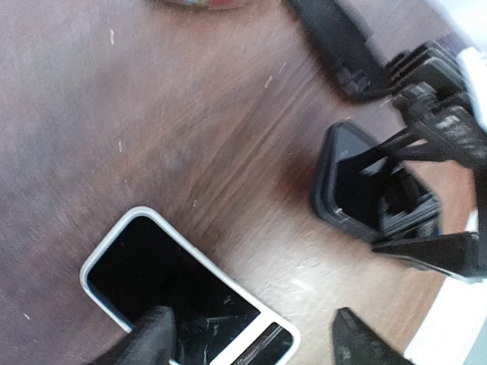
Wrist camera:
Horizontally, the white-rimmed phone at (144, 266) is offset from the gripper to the left.
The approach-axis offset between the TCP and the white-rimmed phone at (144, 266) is 5.4 centimetres.
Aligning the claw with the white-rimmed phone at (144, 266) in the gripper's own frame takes 7.0 centimetres left and 2.0 centimetres down.
